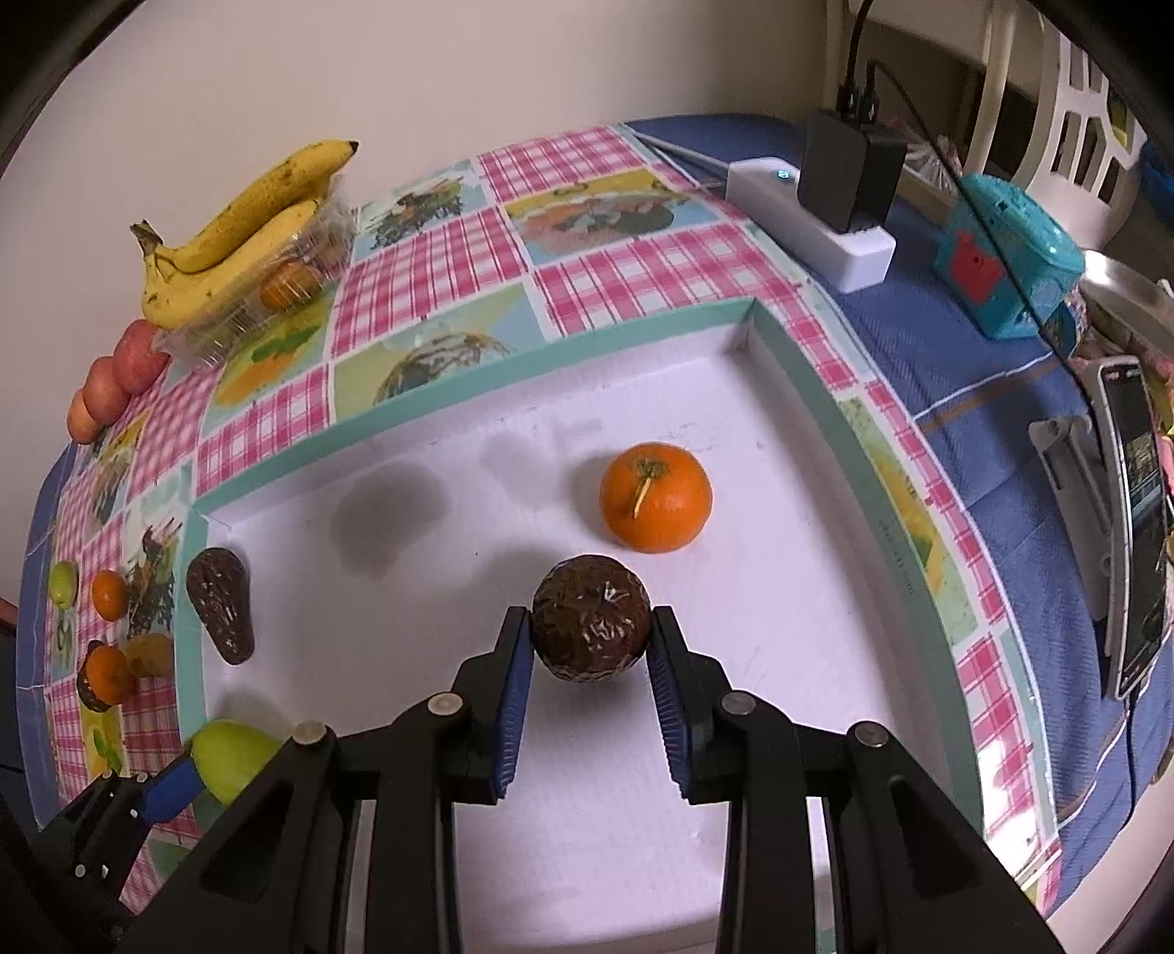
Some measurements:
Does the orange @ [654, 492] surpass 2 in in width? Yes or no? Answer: No
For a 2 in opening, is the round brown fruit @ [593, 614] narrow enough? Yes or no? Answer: Yes
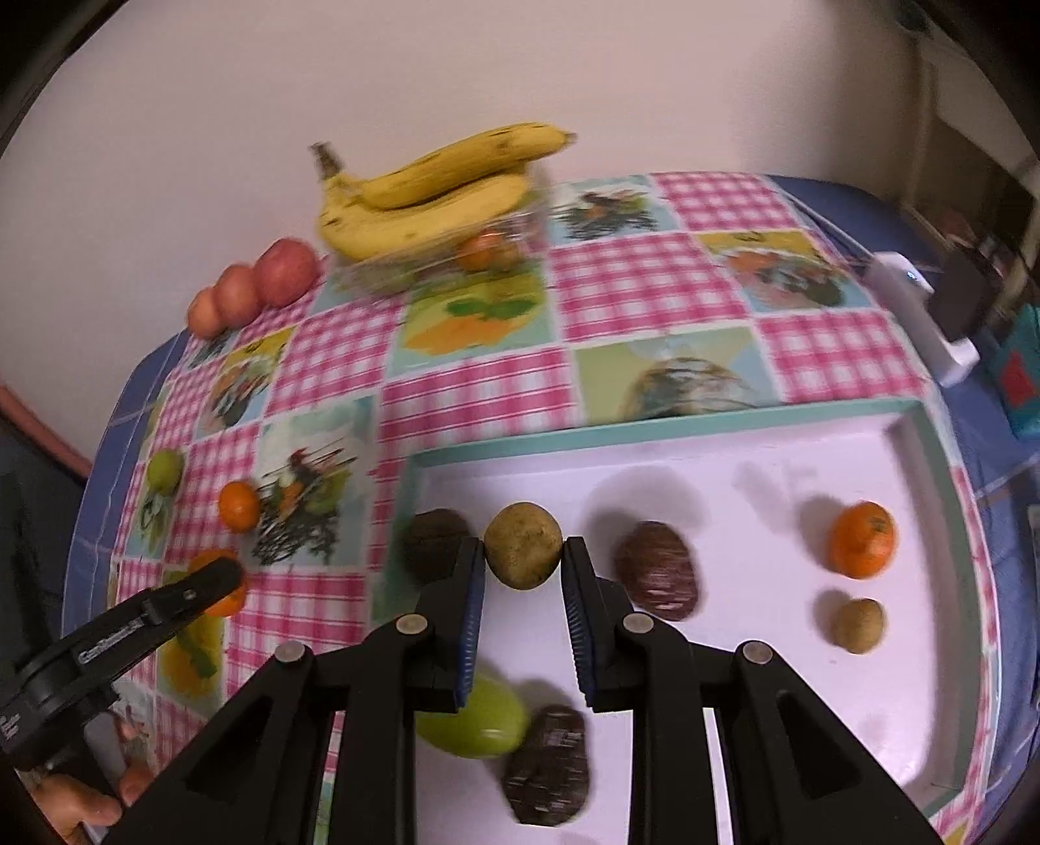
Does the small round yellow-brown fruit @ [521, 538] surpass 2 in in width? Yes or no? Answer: No
